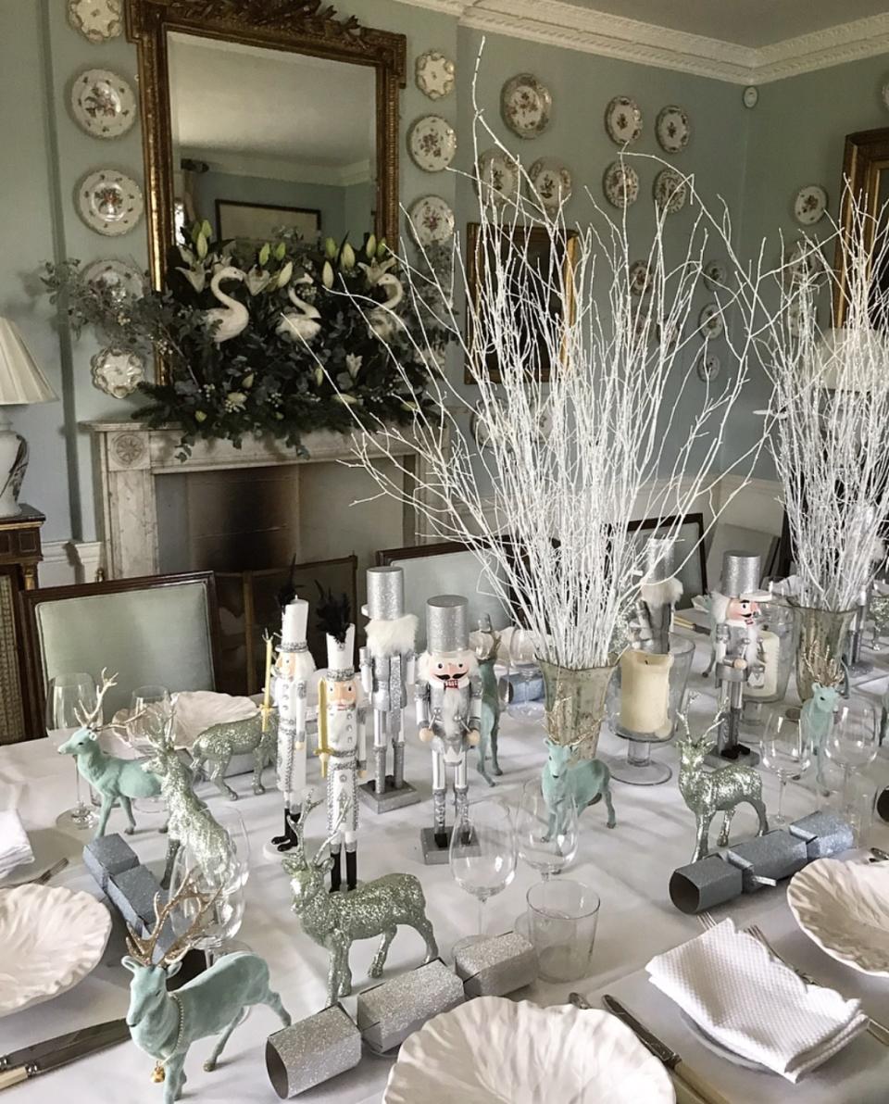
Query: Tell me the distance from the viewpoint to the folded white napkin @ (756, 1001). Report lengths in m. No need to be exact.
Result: 1.52 meters
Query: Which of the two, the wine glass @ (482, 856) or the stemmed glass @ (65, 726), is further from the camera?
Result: the stemmed glass
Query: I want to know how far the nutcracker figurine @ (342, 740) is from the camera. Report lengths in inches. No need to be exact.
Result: 67 inches
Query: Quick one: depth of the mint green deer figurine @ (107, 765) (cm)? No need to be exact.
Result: 180 centimeters
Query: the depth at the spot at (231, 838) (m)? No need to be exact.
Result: 1.60 meters
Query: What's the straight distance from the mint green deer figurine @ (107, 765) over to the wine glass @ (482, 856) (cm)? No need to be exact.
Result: 49 centimeters
